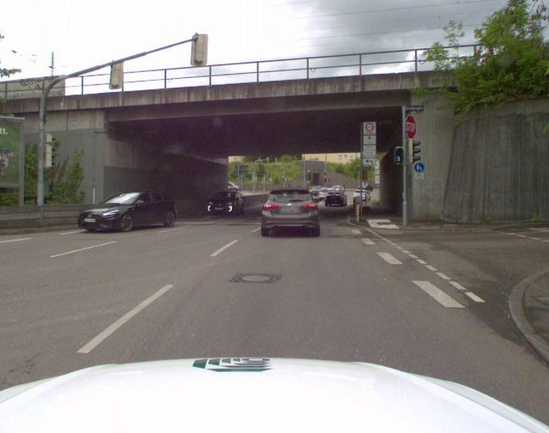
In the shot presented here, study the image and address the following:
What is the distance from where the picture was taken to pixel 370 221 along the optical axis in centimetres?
1996

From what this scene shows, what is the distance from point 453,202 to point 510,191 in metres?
2.31

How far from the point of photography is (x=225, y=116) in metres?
22.4

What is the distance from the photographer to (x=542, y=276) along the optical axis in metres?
7.95

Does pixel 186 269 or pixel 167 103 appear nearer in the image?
pixel 186 269

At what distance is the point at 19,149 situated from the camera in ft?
60.3

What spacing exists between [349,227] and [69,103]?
1518cm

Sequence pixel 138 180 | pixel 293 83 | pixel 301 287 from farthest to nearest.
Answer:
pixel 138 180, pixel 293 83, pixel 301 287

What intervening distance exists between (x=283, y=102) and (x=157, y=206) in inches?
316

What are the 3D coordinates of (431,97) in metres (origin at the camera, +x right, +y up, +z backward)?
(6.45, 4.99, -20.29)

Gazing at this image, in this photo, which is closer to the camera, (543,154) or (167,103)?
(543,154)

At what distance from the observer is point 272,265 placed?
8.97 metres

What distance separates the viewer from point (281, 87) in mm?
20928

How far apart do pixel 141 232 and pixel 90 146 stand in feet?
31.0

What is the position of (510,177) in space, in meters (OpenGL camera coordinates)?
(8.03, 1.41, -17.25)

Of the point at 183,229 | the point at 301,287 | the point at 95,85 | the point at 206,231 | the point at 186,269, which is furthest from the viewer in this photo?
the point at 95,85

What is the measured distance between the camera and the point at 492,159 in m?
17.7

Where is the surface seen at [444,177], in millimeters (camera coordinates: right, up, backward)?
(6901, 1664, -20387)

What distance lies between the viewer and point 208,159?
40.2 metres

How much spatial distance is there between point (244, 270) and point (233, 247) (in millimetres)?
3063

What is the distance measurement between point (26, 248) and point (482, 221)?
15016mm

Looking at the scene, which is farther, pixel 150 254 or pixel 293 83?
pixel 293 83

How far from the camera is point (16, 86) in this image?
27.8m
